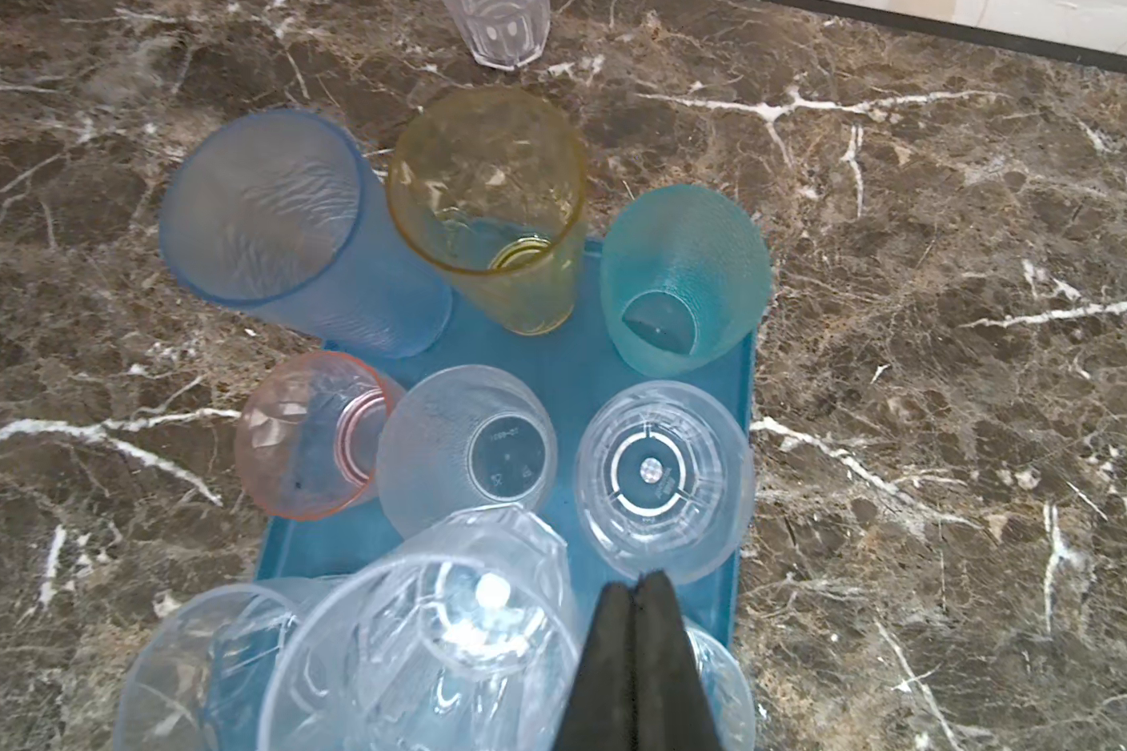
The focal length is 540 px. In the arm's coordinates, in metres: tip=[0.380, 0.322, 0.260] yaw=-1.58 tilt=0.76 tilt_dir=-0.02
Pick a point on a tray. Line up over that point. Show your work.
Tray: pixel (571, 366)
Where the gripper would land: (629, 512)
Gap right in the picture ≈ -0.037 m
Gap up in the picture ≈ 0.083 m
Picture right, in the arm's axes = (cos(yaw), sin(yaw)) = (cos(-1.58), sin(-1.58)) = (-0.009, -1.000)
Picture up, in the arm's axes = (-sin(yaw), cos(yaw)) = (1.000, -0.009)
Move = gap right * picture right + gap up * picture up = -0.037 * (-0.009, -1.000) + 0.083 * (1.000, -0.009) = (0.083, 0.036) m
Goal = tip + move = (0.380, 0.322) + (0.083, 0.036) = (0.463, 0.358) m
Distance to move = sqrt(0.083^2 + 0.036^2) = 0.090 m
Lined up before the move (within 0.02 m)? 0.090 >= 0.02, so no
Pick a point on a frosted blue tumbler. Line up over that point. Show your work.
Frosted blue tumbler: pixel (278, 178)
Where the gripper would land: (629, 512)
Gap right in the picture ≈ -0.166 m
Gap up in the picture ≈ 0.146 m
Picture right, in the arm's axes = (cos(yaw), sin(yaw)) = (cos(-1.58), sin(-1.58)) = (-0.009, -1.000)
Picture up, in the arm's axes = (-sin(yaw), cos(yaw)) = (1.000, -0.009)
Move = gap right * picture right + gap up * picture up = -0.166 * (-0.009, -1.000) + 0.146 * (1.000, -0.009) = (0.147, 0.165) m
Goal = tip + move = (0.380, 0.322) + (0.147, 0.165) = (0.527, 0.487) m
Distance to move = sqrt(0.147^2 + 0.165^2) = 0.221 m
Lined up before the move (within 0.02 m)? 0.221 >= 0.02, so no
